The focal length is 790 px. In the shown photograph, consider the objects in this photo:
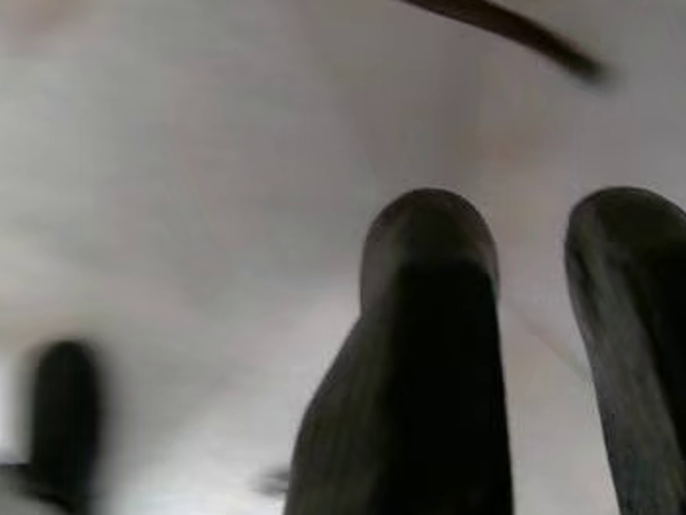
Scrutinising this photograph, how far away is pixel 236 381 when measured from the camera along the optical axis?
66.0 cm

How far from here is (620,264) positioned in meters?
0.078

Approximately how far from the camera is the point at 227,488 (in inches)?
25.78

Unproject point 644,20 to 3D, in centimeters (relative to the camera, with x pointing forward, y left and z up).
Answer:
(74.1, -29.8, 23.3)

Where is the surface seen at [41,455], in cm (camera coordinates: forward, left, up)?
(64.8, 23.1, -15.2)

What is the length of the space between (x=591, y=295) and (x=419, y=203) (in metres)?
0.028

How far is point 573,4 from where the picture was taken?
742 millimetres

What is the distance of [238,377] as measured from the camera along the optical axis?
660mm

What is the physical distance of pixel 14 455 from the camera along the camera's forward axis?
665mm

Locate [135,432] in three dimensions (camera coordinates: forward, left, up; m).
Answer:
(0.660, 0.163, -0.138)

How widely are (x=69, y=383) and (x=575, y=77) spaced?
1.701ft

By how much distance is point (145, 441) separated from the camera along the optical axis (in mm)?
659

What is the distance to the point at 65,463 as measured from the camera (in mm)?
651

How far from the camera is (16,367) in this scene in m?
0.667
